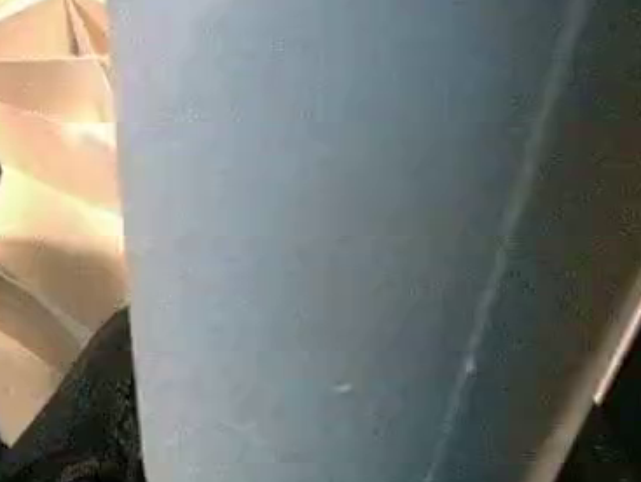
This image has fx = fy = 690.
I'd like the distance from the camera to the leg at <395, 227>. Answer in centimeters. 4.7 cm.
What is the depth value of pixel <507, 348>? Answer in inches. Looks like 2.1 in.
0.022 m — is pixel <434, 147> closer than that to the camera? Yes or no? No.
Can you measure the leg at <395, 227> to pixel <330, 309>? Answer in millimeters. 8 mm
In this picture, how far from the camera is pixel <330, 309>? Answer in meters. It's about 0.051 m away.
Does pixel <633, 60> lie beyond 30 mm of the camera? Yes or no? Yes.
